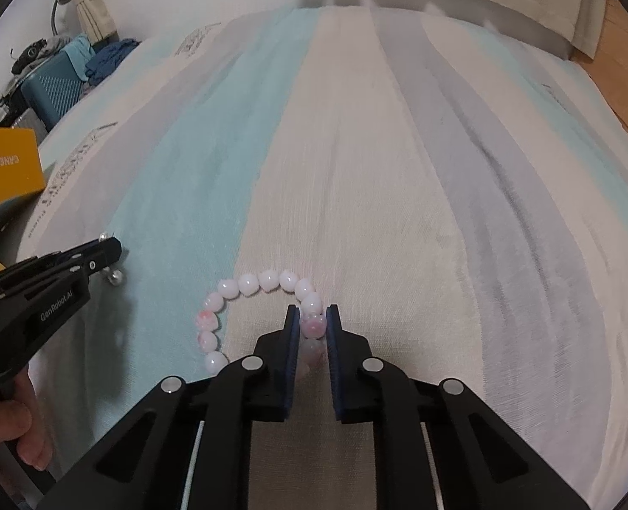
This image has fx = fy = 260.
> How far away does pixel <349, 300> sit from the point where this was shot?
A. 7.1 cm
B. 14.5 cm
B
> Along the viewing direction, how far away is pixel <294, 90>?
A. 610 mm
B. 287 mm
B
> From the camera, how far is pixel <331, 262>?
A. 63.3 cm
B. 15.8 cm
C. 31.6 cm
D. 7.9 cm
B
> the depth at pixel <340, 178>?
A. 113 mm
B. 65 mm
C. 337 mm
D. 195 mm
D
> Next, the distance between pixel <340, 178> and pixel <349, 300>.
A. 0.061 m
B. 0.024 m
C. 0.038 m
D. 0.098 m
D
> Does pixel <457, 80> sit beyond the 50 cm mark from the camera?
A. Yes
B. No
B
